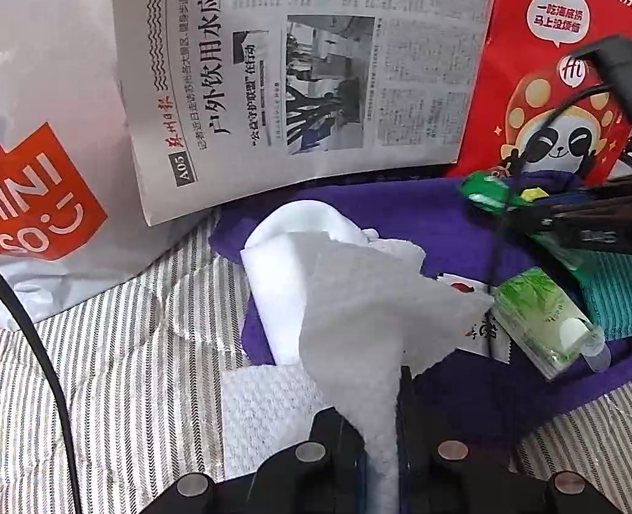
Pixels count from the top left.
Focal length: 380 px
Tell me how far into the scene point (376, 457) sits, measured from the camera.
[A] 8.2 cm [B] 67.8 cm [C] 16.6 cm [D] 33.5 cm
A
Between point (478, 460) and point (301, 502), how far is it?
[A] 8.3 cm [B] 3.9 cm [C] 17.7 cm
B
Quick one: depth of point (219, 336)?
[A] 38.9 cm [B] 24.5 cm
B
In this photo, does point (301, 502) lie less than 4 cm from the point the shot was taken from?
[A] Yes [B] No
B
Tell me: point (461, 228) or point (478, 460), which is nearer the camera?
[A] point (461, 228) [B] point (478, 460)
B
